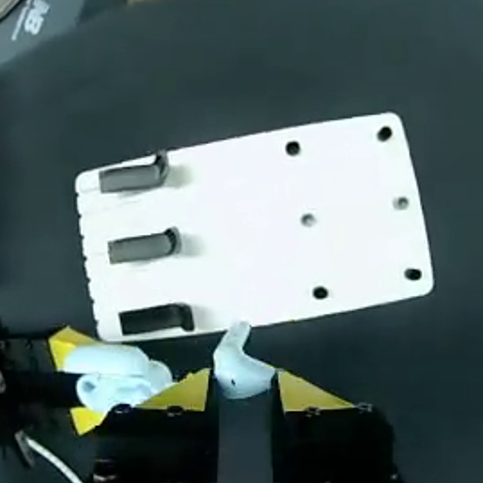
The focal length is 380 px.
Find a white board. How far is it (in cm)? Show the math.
Location: (282, 228)
Edge pixels: (236, 139), (269, 323)
Size in the image = √((269 - 236)² + (323 - 139)²) = 187 px
Actual size ≈ 15.6 cm
Depth = focal length · actual size / size in the image = 380 · 15.6 / 187 = 31.7 cm
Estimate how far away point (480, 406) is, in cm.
29.0
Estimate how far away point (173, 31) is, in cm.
33.6
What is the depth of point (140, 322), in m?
0.292
